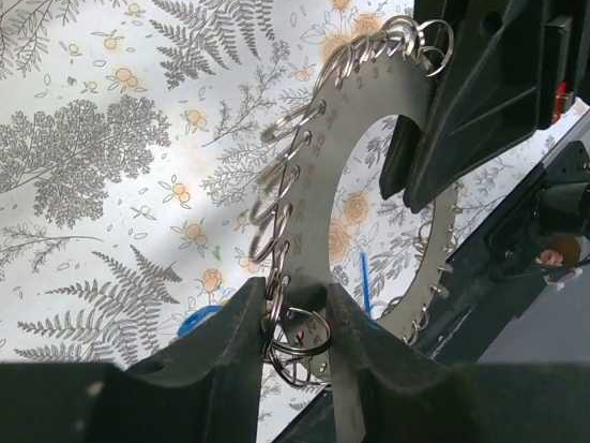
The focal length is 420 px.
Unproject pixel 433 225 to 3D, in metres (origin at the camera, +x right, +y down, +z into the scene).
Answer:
(0.070, 0.002, 0.211)

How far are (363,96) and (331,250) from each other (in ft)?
0.86

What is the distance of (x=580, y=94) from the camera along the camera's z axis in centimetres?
26.4

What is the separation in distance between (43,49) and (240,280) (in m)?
0.23

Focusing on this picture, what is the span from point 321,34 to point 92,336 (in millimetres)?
326

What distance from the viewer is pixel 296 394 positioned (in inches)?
15.31

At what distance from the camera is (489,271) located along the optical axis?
0.48 meters

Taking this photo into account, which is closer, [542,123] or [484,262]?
[542,123]

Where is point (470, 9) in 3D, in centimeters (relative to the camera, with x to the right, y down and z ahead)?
(7.2, -8.6, 17.2)

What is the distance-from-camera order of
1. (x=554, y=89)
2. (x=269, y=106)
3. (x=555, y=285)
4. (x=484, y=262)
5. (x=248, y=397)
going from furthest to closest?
(x=555, y=285) → (x=484, y=262) → (x=269, y=106) → (x=554, y=89) → (x=248, y=397)

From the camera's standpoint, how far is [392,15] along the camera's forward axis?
0.42m

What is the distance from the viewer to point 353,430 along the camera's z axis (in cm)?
7.2

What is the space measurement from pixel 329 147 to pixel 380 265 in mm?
299

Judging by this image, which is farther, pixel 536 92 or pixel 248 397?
pixel 536 92

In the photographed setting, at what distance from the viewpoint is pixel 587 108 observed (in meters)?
0.54

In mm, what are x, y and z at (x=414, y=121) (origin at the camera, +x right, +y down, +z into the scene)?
(53, -44, 185)

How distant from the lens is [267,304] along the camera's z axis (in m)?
0.14

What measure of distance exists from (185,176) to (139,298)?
4.15 inches

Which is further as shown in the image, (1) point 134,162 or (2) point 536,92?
(1) point 134,162

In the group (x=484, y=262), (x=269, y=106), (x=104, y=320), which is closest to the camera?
(x=104, y=320)

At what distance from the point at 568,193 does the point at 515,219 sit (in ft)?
0.20

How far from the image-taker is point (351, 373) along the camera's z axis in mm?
75

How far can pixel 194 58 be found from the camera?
1.145 ft
